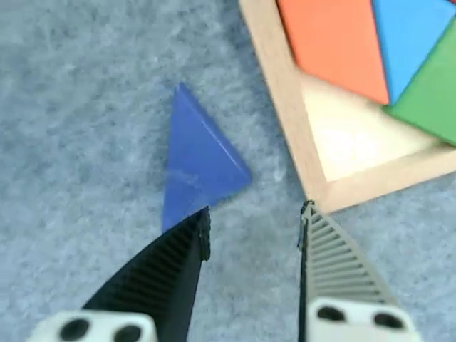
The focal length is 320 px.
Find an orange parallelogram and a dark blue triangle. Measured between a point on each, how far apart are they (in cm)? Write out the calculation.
Orange parallelogram: at (333, 38), depth ≈ 10.2 cm
Dark blue triangle: at (206, 171), depth ≈ 12.5 cm
Difference in the image plane ≈ 5.9 cm
Depth difference = 12.5 - 10.2 = 2.3 cm
Distance = √(difference in the image plane² + depth difference²) = √(5.9² + 2.3²) = 6.3 cm
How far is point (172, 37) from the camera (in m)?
0.11
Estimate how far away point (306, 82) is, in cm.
11.5
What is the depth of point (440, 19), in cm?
10.0
